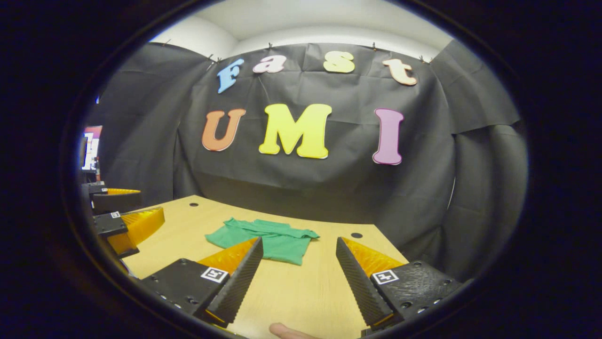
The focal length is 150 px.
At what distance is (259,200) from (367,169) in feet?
1.885

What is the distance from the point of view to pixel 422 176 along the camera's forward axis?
0.588 metres

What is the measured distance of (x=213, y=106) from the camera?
81.2cm

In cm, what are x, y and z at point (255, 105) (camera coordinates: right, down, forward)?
(-28.4, -46.0, 77.8)

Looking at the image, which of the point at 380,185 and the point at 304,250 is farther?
the point at 380,185

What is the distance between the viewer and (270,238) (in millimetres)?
511

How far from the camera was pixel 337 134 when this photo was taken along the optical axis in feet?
2.274

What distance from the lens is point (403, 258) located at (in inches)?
14.59

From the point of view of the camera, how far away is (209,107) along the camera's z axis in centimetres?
81.5

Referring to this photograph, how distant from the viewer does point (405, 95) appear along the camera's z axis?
0.609 m

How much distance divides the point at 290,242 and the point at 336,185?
35.9 cm

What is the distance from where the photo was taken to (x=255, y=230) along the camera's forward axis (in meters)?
0.545

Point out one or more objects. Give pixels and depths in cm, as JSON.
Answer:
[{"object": "shirt", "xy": [267, 242], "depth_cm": 48.1}]

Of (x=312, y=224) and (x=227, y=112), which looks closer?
(x=312, y=224)

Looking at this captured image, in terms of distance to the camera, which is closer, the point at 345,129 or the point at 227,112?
the point at 345,129

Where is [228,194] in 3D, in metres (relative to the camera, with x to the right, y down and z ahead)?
(-0.429, 0.137, 0.783)

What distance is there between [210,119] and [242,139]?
340mm

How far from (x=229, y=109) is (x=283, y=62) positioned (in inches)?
20.89
